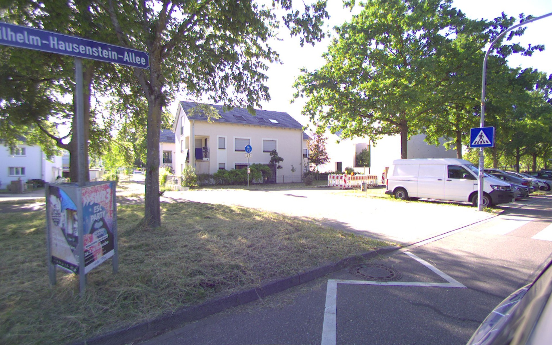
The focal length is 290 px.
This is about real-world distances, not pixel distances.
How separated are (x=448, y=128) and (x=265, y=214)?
78.1ft

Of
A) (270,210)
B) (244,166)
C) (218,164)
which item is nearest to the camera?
(270,210)

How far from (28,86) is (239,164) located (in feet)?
70.7

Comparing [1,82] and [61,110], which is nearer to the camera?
[1,82]

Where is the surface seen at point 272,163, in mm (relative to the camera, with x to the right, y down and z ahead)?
(38, -683, 32807)

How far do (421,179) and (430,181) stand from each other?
413 millimetres

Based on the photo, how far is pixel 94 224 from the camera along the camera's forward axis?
21.2 ft

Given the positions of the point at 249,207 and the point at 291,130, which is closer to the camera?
the point at 249,207

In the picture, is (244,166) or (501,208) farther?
(244,166)

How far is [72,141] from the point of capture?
13.9m

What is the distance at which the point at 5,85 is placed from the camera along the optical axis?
13.9 meters

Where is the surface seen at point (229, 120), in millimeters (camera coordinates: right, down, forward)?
(-4940, -5467, 32881)

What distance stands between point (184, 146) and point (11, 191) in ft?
60.9

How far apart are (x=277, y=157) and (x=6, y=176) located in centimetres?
3709

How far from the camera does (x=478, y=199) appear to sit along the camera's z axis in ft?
38.0

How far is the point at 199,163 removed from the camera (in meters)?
31.5

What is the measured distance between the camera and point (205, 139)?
1343 inches

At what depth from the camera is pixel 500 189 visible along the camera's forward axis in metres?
11.3

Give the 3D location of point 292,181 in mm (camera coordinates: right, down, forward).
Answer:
(2482, 1421, 34436)

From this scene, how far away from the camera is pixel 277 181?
1416 inches

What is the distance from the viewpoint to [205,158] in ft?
104

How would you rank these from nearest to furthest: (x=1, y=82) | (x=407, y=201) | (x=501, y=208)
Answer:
1. (x=501, y=208)
2. (x=407, y=201)
3. (x=1, y=82)

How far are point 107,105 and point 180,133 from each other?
54.7 feet
